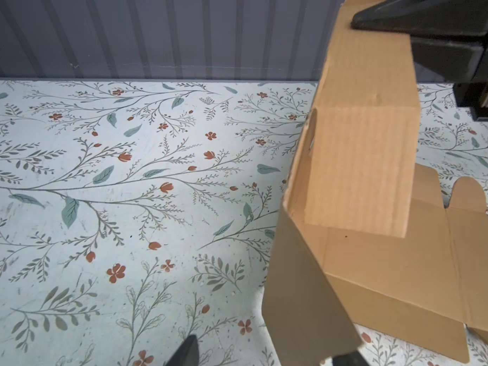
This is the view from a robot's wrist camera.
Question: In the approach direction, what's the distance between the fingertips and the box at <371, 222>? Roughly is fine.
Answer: 0.03 m

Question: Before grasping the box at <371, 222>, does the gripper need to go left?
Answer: No

